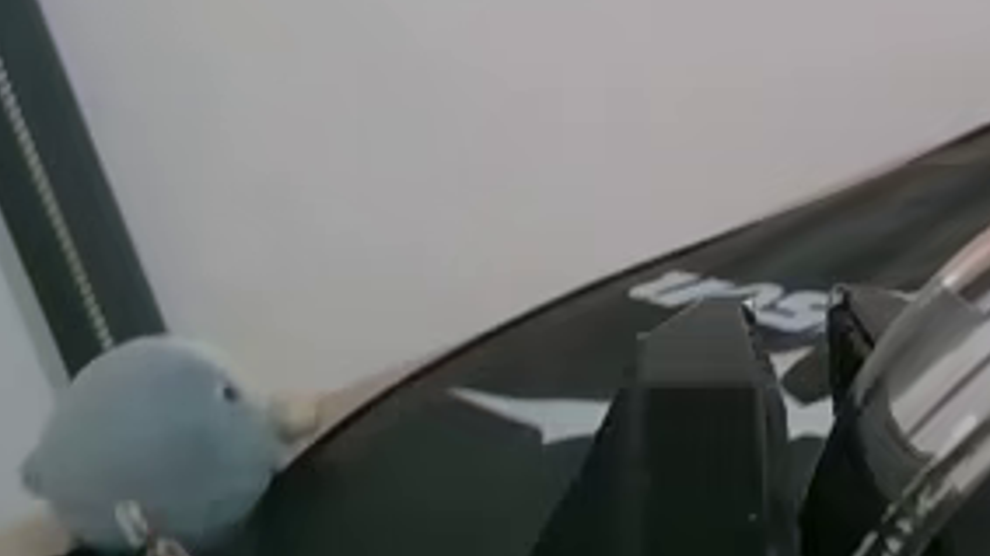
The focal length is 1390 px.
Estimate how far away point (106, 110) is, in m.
0.685
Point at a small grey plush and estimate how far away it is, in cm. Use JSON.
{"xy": [152, 438], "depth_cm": 40.5}
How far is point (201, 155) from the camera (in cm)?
70.5
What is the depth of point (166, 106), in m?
0.696
